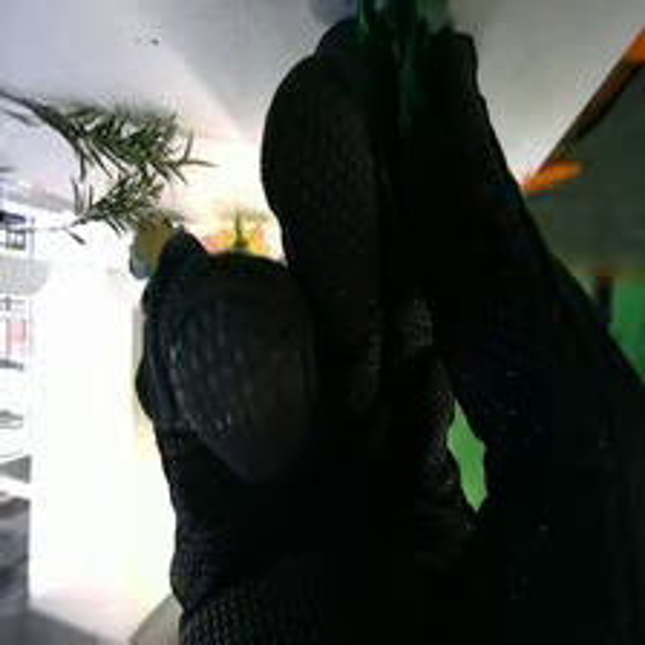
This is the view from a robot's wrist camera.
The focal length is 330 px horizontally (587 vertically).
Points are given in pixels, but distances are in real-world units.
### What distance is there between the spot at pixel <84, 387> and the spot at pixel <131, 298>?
Roughly 59.5 centimetres

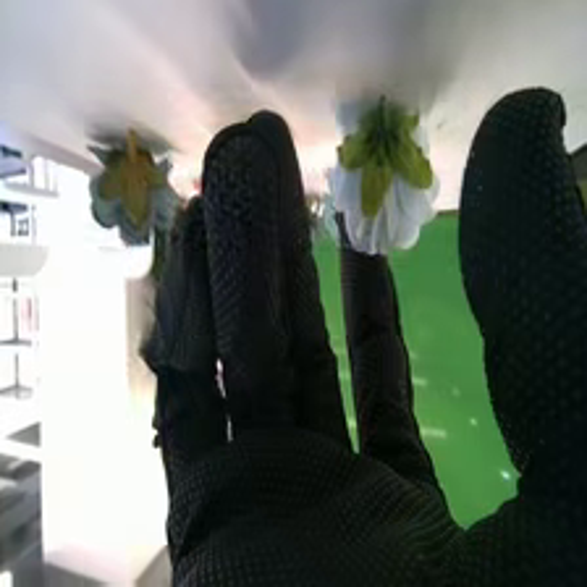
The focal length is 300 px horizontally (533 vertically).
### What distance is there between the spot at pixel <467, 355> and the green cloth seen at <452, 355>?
Roughly 5.9 centimetres

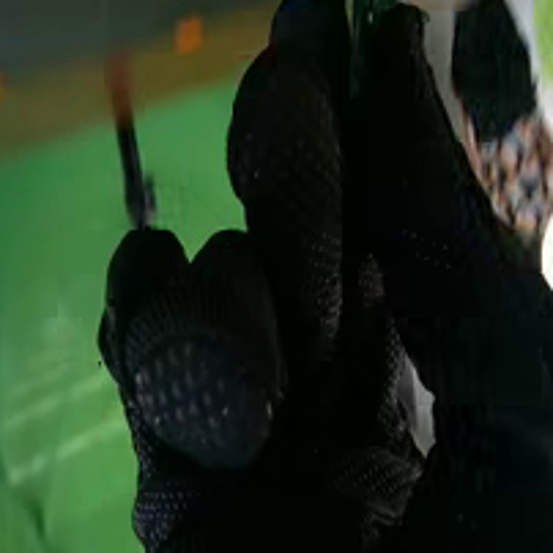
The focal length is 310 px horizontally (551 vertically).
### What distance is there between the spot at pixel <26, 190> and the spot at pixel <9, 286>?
Roughly 20.1 centimetres

